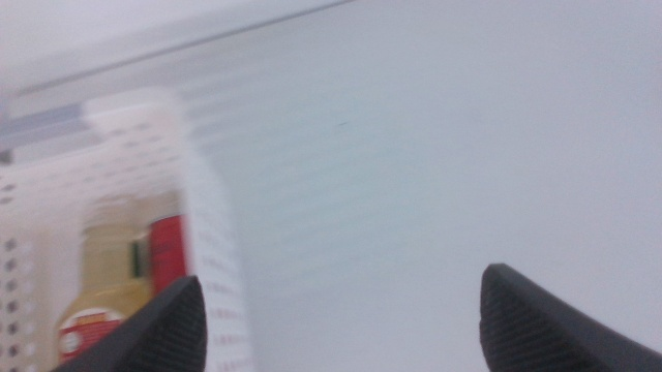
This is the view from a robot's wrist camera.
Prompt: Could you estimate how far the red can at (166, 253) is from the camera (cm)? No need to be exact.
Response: 37 cm.

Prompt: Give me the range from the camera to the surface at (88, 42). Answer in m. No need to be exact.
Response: 0.41 m.

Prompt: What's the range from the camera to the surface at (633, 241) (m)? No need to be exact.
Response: 0.36 m.

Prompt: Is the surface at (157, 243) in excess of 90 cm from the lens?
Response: No.

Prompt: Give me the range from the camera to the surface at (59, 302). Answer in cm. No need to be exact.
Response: 37 cm.

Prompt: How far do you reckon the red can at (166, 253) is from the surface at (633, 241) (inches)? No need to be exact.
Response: 14 in.

